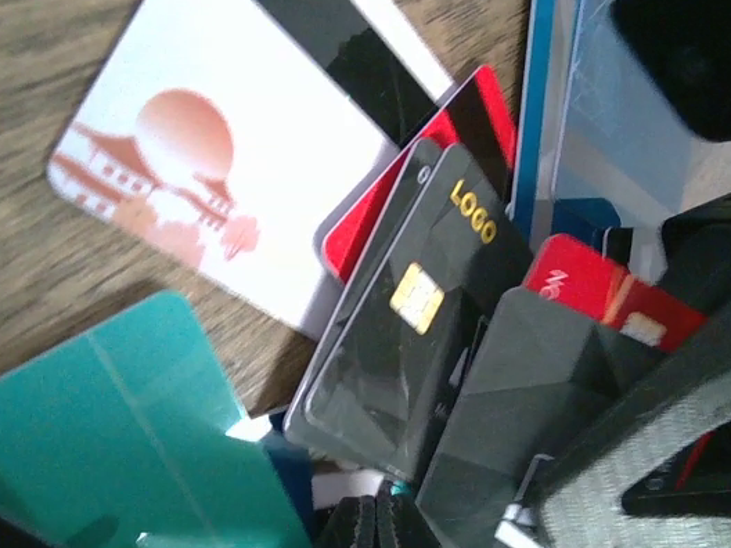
If depth keying removed only the more distant of the red card seen at (475, 121) and the teal card seen at (97, 446), would the teal card seen at (97, 446) disappear from the picture? -> no
If an editor dragged the two together until they overlapped, respecting occlusion by depth, which of the red card seen at (475, 121) or the teal card seen at (97, 446) would get covered? -> the red card
Which way should the teal card seen at (97, 446) be pushed to move it toward the nearest side edge of the photo, left or right? -> left
To slide the red card seen at (475, 121) toward the teal card seen at (97, 446), which way should I push it, right or left, from the camera's view? -> left
With y growing downward, would a filter keeping objects whose y is greater than the y of the black VIP card seen at (384, 393) keep the red card seen at (475, 121)? -> no
